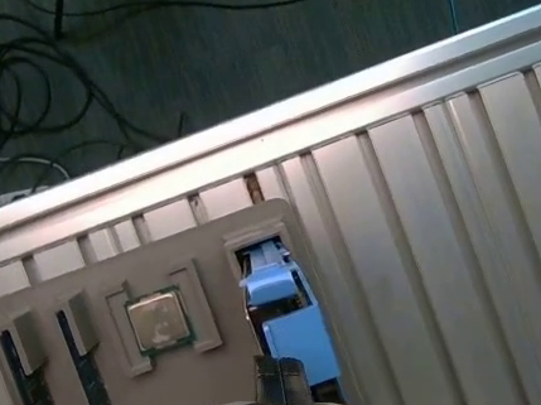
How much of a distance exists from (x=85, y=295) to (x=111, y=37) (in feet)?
3.19

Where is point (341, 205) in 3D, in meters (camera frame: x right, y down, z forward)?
(0.047, 0.002, 0.336)

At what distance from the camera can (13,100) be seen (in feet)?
3.77

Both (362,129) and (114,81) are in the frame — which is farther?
(114,81)

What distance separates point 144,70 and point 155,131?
0.486ft

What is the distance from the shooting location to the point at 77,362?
0.992 feet

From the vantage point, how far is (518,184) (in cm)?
33.9

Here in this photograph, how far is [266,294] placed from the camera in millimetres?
198

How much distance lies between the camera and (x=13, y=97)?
3.766 feet

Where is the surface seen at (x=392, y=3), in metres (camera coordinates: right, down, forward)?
(0.286, -0.468, 1.161)

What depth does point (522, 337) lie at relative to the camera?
34.2 cm

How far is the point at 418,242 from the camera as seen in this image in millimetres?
338

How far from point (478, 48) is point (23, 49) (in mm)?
1119

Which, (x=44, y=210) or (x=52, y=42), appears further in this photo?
(x=52, y=42)

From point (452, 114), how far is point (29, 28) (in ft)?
3.67

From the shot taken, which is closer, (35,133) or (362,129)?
(362,129)

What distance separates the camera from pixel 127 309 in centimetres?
31.3

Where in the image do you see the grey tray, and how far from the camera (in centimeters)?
(202, 256), 32.5 centimeters
